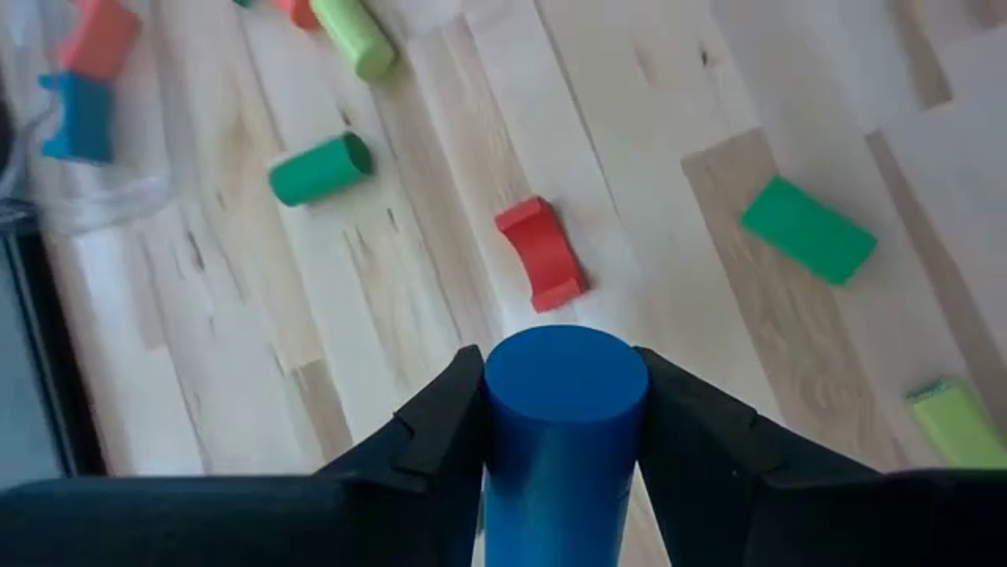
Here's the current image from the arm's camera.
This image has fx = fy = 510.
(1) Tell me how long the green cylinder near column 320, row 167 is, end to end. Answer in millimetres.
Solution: That's around 67 millimetres.
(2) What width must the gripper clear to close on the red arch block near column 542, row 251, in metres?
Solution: That'd be about 0.030 metres.
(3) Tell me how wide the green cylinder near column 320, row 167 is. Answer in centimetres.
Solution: Just about 3.0 centimetres.
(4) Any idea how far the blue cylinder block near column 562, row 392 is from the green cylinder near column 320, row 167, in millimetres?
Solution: It comes to 285 millimetres.
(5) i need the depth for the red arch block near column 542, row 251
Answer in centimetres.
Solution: 30.2 centimetres, roughly.
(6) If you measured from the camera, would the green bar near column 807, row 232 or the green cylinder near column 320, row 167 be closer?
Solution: The closer one is the green bar.
